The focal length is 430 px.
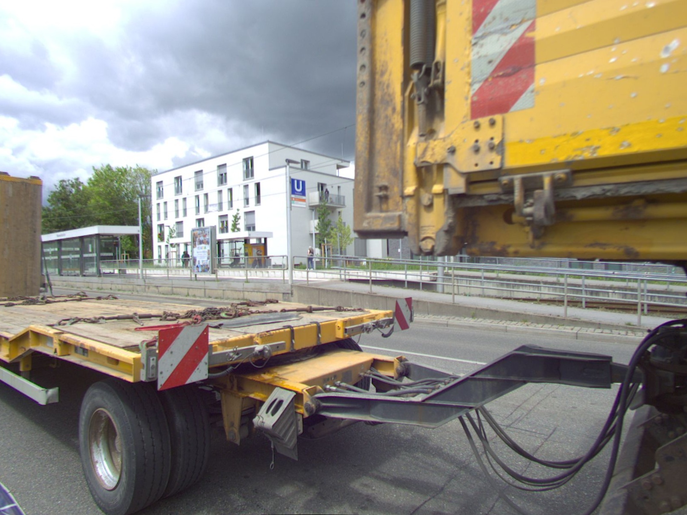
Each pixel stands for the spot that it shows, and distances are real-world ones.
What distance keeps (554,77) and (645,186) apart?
30.9m

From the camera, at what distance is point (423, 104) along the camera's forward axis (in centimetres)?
115

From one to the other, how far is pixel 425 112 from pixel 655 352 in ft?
27.0

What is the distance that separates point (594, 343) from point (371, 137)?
27.2ft

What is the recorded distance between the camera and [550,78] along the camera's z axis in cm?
114

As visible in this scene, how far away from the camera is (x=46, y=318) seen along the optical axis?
184 inches

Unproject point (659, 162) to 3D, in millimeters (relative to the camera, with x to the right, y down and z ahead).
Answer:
(18196, -5328, 26156)

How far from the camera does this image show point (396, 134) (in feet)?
4.04

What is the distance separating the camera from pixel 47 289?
381 inches

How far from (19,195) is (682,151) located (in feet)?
103

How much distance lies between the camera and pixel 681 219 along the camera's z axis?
25.7m

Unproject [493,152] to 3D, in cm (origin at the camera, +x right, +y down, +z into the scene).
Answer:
(43, -30, 127)

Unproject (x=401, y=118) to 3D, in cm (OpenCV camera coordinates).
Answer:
(16, -38, 121)

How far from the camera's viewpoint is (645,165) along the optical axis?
87.3 ft

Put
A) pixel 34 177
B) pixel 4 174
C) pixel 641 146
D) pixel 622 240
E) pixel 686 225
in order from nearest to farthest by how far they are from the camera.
pixel 4 174
pixel 34 177
pixel 686 225
pixel 622 240
pixel 641 146

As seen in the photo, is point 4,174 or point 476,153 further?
point 4,174

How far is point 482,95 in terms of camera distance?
1.33 m

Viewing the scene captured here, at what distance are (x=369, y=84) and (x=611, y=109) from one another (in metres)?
2.45

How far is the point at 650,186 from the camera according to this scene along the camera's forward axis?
26424 millimetres

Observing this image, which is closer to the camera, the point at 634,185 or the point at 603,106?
the point at 603,106

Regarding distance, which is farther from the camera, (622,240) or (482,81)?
(622,240)

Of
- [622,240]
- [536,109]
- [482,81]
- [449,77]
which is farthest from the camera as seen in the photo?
[622,240]

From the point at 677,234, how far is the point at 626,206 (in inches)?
115
